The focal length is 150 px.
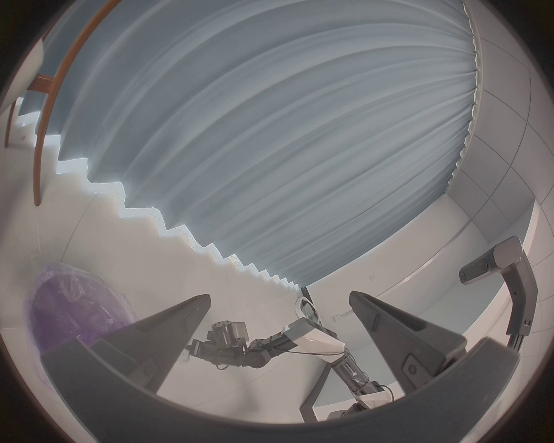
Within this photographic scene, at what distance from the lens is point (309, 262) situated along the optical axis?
1444mm

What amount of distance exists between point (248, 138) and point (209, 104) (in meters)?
0.194

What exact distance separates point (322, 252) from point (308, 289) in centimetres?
97.1

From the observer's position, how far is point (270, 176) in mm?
673

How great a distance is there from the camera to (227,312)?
71.9 cm

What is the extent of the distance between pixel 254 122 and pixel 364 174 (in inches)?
26.58

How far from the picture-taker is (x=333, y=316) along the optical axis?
172.2 cm

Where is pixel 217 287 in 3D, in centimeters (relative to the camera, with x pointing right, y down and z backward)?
(-33.7, 36.4, -76.9)

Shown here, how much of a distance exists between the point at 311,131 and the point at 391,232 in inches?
73.69

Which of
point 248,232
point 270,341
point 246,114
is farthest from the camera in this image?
point 248,232

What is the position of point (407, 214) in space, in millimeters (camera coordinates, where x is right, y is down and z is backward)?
(1576, -108, -1453)

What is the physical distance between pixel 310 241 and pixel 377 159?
74.2cm

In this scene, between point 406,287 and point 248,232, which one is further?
point 406,287

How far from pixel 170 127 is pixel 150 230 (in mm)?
453

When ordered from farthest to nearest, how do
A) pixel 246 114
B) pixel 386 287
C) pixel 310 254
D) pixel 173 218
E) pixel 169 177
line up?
pixel 386 287 → pixel 310 254 → pixel 173 218 → pixel 169 177 → pixel 246 114

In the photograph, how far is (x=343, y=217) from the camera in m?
1.056

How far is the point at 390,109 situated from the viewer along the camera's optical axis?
0.539m

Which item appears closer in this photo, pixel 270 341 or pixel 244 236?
pixel 270 341

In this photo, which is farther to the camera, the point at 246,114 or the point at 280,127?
the point at 280,127

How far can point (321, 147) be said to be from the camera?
0.627 meters

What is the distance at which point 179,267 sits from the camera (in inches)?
24.16

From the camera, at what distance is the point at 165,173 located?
453 millimetres

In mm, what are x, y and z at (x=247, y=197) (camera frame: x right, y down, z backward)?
(-141, -124, -704)
